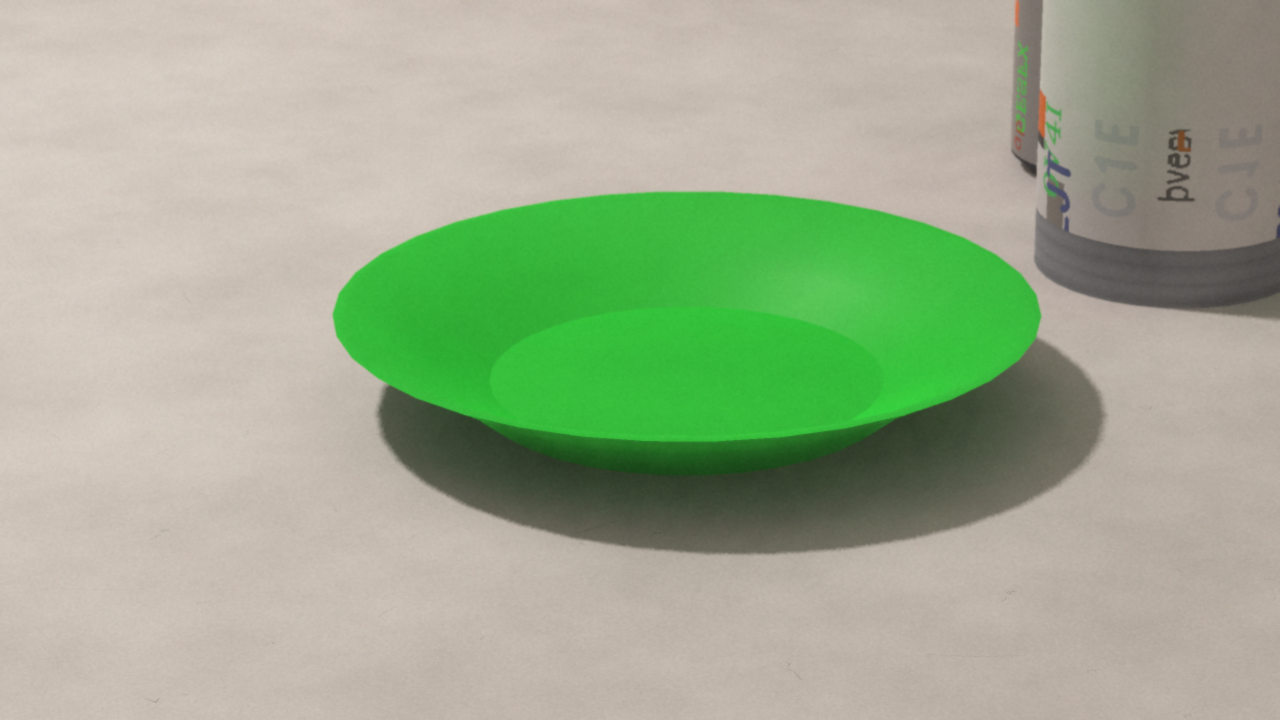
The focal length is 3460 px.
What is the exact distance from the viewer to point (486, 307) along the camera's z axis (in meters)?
0.826

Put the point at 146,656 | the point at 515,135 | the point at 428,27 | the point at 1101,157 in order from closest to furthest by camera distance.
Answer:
the point at 146,656
the point at 1101,157
the point at 515,135
the point at 428,27

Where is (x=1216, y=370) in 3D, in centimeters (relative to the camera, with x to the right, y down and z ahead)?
(13.5, 0.2, 81.1)

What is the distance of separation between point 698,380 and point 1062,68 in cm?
12.8

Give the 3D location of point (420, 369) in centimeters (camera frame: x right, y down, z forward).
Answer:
(-4.9, 0.2, 78.0)

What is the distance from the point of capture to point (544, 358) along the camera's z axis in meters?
0.810

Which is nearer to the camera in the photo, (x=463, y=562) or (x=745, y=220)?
(x=463, y=562)

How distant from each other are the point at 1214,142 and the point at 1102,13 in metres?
0.041

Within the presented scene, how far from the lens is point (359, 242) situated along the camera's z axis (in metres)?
0.898

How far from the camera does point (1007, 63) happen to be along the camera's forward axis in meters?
1.044

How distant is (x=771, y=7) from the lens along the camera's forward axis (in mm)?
1104

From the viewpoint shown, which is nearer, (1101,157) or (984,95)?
(1101,157)

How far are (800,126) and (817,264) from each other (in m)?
0.150

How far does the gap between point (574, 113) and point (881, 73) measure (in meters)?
0.099

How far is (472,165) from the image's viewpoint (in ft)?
3.139

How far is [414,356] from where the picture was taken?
30.99 inches

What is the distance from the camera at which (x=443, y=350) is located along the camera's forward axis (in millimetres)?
800

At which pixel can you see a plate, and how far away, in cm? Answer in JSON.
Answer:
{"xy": [686, 325], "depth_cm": 82.9}
